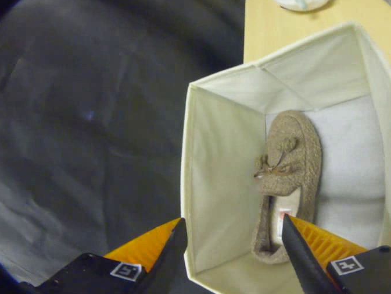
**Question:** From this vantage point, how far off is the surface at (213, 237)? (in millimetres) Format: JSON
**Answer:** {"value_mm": 218}

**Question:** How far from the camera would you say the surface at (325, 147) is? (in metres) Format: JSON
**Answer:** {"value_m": 0.224}

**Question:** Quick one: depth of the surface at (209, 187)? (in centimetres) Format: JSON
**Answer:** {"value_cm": 22.4}

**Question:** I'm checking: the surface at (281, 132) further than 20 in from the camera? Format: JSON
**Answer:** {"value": false}

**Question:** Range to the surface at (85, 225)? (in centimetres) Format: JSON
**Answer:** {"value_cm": 32.7}

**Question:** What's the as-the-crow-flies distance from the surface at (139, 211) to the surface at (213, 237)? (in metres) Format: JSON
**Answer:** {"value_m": 0.248}

